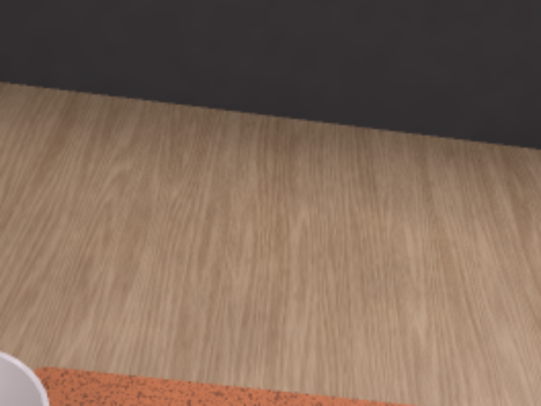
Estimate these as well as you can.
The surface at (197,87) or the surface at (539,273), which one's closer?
the surface at (539,273)

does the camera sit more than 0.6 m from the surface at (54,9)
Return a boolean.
true

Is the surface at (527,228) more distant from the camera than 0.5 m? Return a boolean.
true

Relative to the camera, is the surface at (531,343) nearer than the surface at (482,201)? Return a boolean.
true

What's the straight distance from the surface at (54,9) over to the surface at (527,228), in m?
0.431 m

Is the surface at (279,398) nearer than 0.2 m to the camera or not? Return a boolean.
false

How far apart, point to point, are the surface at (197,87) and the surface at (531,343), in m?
0.369 m

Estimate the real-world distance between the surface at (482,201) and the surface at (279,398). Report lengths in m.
0.285 m

